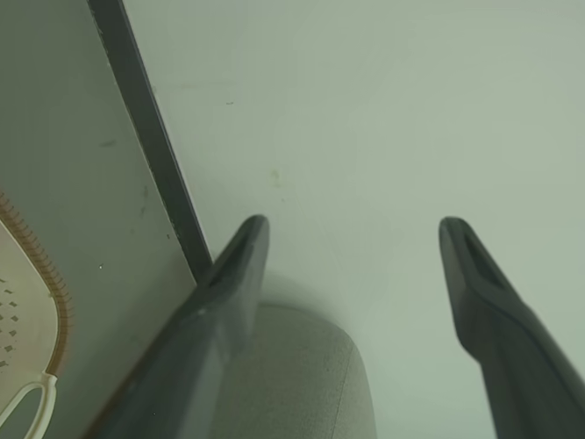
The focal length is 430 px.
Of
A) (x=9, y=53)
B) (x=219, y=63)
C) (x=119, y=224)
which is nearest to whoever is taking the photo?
(x=9, y=53)

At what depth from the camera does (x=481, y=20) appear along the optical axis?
0.47 m

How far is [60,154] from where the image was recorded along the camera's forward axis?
0.58 metres

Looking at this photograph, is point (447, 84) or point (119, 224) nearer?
point (447, 84)

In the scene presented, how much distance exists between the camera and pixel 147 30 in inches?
23.66

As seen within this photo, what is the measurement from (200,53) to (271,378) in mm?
489

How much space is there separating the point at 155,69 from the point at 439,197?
453 mm

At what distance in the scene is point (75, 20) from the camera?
23.28 inches

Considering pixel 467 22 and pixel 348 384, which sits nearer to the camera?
pixel 467 22

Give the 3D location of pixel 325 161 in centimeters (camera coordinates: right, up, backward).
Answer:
(5.3, 8.7, -63.6)

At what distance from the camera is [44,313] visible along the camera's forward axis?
0.41 m

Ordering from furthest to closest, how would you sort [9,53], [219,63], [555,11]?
[219,63] > [9,53] > [555,11]

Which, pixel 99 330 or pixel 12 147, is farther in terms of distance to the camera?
pixel 99 330

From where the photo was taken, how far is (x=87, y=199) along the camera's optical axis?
2.054 ft

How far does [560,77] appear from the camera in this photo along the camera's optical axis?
1.550 ft

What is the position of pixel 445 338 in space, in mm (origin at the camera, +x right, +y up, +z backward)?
(290, -225, -767)

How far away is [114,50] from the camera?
24.75 inches

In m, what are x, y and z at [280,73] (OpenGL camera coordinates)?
(-0.014, 0.199, -0.579)

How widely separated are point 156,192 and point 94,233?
0.15 metres

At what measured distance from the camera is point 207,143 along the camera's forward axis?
2.222 feet

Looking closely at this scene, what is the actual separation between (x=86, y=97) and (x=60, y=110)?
48 mm

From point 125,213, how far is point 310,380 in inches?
15.23

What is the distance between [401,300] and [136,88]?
552 mm
